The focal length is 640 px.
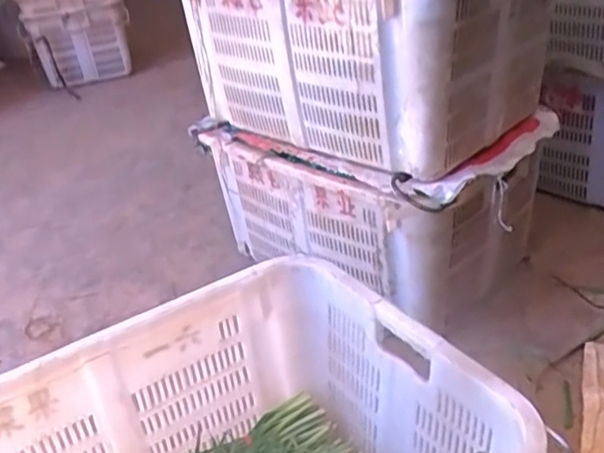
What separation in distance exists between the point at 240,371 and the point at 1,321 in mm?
809

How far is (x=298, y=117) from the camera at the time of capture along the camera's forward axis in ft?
4.440

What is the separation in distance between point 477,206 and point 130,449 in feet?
2.421

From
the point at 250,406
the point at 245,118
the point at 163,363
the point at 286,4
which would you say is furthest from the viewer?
the point at 245,118

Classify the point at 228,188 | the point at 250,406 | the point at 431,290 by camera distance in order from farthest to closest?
the point at 228,188
the point at 431,290
the point at 250,406

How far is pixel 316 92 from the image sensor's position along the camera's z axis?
4.005ft

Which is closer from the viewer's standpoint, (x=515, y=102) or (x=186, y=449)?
(x=186, y=449)

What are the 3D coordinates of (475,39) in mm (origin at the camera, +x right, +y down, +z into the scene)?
(283, -304, 1039)

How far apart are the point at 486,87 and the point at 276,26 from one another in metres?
0.426

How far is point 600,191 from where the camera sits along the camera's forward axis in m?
1.691

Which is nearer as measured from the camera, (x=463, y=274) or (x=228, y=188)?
(x=463, y=274)

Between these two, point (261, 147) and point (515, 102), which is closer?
point (515, 102)

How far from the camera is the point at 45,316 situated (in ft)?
5.086

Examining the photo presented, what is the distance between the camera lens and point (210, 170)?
7.718 feet

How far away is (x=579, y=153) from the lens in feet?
5.106

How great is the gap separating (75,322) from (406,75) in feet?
3.328

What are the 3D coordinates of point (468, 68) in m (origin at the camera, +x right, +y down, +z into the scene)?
(0.277, -0.265, 1.066)

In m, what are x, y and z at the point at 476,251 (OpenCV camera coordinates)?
(0.356, 0.052, 1.300)

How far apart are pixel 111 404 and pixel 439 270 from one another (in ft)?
2.236

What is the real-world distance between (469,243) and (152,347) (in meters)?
0.665

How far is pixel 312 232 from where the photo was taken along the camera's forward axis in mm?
1416

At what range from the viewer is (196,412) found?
99.5 centimetres

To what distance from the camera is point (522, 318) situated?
1.358 m
